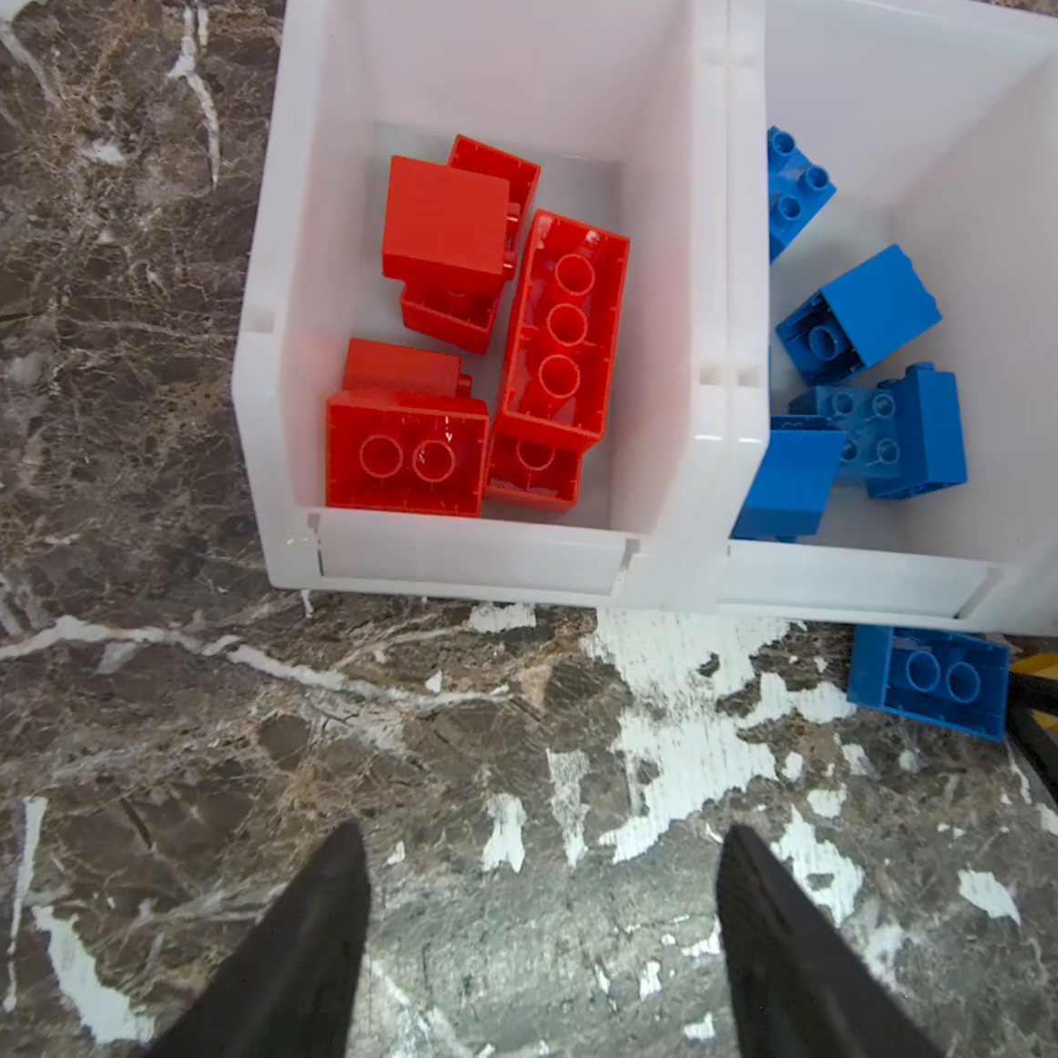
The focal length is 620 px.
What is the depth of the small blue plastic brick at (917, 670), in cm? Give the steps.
Real size ~ 5.4 cm
Endpoints: (852, 654), (1006, 694)
Size in pixels = sqrt((1006 - 852)**2 + (694 - 654)**2) = 159 px
Distance from the camera = focal length * real size / size in pixels = 620 * 5.4 / 159 = 21.1 cm
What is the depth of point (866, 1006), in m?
0.06
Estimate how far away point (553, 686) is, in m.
0.22
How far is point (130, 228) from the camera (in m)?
0.22
